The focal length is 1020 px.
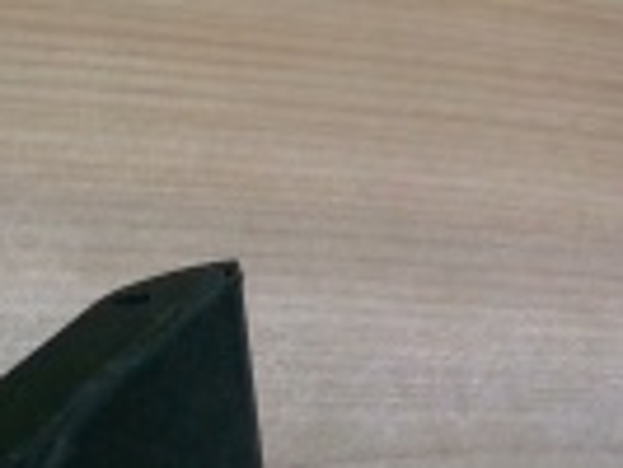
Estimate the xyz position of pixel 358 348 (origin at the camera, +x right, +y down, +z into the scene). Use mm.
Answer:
(7, 15, 138)

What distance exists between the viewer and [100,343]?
83 mm

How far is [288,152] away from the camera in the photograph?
0.153m

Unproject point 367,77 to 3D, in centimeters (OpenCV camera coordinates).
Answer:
(0.9, -2.4, 16.0)

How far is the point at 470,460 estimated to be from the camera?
0.426ft

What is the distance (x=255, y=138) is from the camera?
0.504 feet

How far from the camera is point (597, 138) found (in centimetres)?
15.4

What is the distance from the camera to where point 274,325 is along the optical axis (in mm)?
140

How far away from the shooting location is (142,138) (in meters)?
0.154

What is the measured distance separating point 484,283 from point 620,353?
2.2 centimetres

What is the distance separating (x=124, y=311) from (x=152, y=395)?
0.034 feet

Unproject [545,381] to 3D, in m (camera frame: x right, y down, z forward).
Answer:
(0.032, 0.020, 0.135)

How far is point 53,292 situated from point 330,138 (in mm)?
43

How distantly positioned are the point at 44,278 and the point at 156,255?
1.4cm

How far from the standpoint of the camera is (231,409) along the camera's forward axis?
0.095 meters

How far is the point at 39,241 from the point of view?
0.146 metres
